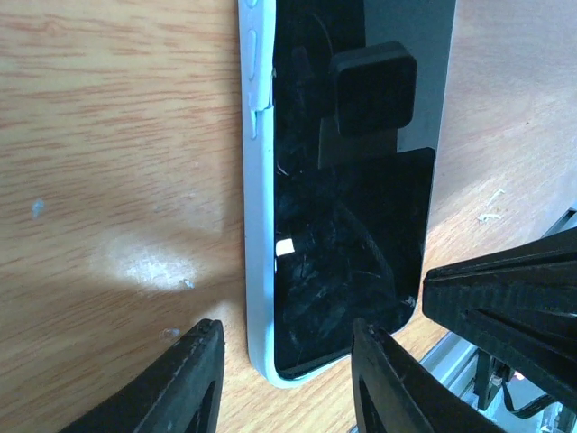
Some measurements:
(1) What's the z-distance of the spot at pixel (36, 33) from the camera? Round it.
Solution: Looks like 6cm.
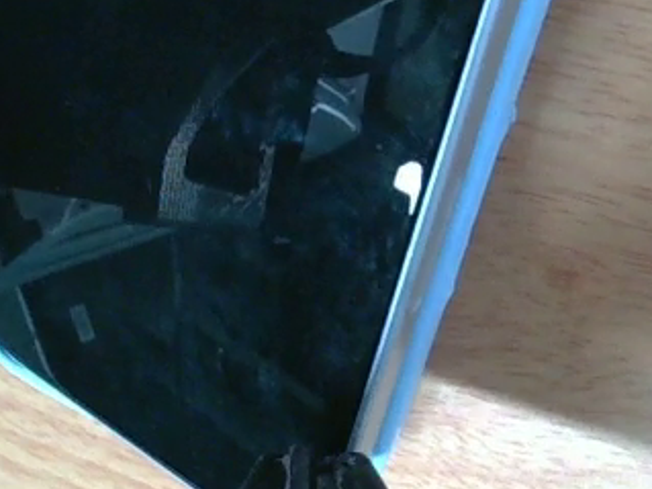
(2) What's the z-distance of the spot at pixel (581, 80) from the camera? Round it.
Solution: Looks like 9cm.
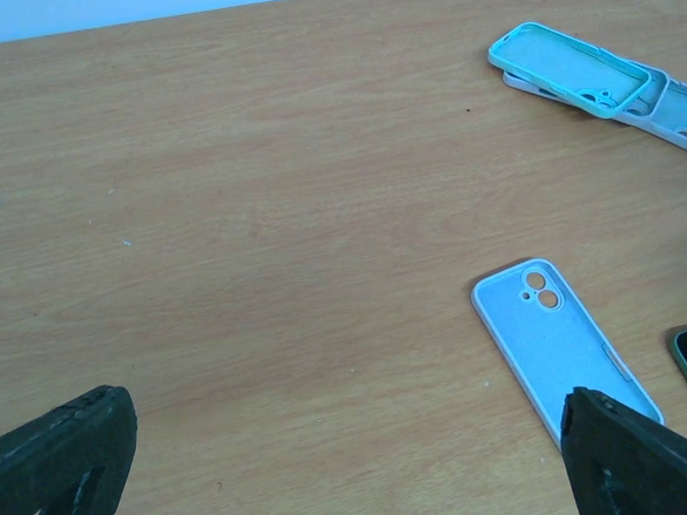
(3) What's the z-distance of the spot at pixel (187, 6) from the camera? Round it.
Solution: Looks like 54cm.
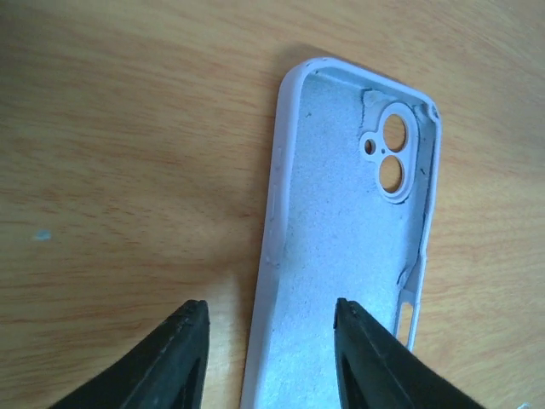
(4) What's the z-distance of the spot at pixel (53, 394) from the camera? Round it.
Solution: Looks like 9cm.
